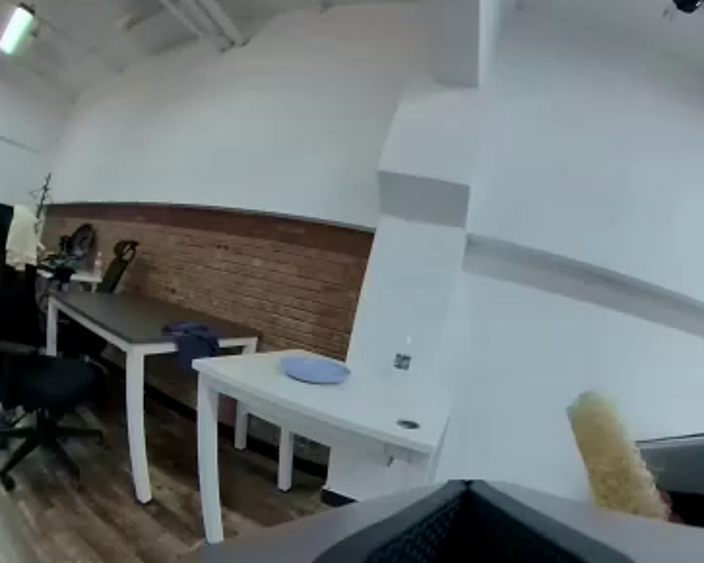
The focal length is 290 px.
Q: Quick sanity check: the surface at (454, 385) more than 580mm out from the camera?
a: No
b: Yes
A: b: Yes
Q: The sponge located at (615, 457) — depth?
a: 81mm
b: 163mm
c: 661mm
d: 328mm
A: a: 81mm
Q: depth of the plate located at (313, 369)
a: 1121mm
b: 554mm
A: a: 1121mm
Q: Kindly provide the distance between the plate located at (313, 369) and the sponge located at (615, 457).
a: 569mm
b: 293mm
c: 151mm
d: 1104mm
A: d: 1104mm
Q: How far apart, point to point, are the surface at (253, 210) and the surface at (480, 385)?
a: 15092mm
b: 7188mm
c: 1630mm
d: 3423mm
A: c: 1630mm
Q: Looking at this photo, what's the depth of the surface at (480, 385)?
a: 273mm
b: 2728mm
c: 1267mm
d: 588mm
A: c: 1267mm
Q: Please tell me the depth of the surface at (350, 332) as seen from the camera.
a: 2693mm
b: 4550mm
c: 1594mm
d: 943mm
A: c: 1594mm
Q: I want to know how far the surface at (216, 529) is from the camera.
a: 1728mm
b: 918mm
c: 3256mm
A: b: 918mm
